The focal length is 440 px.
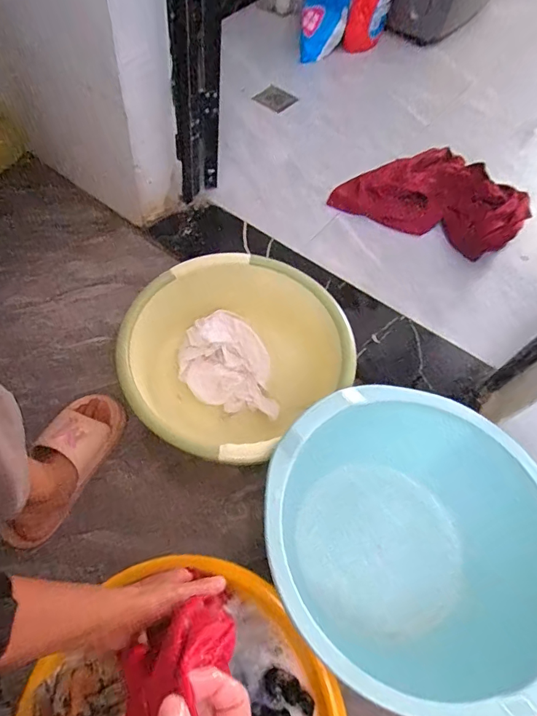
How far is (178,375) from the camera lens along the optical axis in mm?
762

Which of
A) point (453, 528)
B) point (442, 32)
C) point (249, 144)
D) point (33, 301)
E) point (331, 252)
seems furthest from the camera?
point (442, 32)

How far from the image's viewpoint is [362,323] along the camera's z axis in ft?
2.898

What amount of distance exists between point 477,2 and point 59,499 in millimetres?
1895

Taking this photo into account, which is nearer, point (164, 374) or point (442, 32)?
point (164, 374)

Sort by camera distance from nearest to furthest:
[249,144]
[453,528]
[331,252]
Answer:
[453,528]
[331,252]
[249,144]

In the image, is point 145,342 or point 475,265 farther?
point 475,265

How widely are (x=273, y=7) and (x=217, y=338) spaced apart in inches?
58.56

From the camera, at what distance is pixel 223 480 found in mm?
735

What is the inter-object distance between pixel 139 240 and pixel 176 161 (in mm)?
183

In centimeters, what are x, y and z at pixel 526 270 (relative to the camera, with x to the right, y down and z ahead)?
(57.7, -19.4, 106.6)

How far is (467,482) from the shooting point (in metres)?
0.707

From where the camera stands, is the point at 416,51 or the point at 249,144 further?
the point at 416,51

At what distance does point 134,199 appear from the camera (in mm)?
958

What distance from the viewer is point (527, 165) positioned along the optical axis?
125.4 cm

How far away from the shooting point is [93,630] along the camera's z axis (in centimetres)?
36.6

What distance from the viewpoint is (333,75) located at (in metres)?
1.363

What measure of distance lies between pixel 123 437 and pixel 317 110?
1.109 metres

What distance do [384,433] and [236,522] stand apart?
0.290 m

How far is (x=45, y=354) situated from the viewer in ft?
2.607

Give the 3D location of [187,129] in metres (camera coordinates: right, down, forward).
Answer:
(-0.167, -0.460, 0.885)

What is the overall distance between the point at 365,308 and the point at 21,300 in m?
0.699

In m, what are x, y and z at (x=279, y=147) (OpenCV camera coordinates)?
(0.026, -0.596, 1.275)
